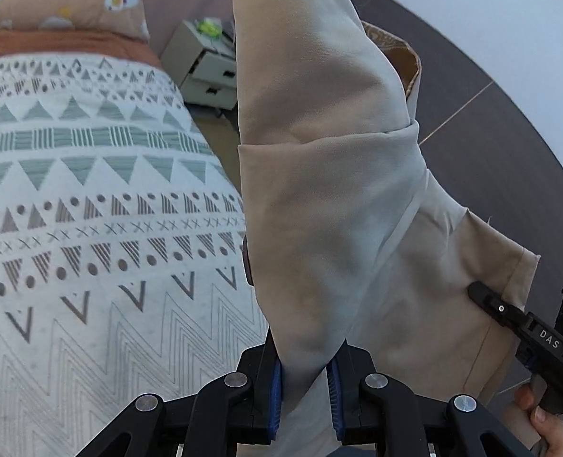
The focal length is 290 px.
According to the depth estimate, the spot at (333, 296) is 86 mm from the camera.
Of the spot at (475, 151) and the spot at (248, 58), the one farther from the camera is the spot at (475, 151).
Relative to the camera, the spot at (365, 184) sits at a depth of 92 mm.
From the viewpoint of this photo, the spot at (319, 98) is 89 mm away.
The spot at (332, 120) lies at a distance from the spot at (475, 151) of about 1158 mm.
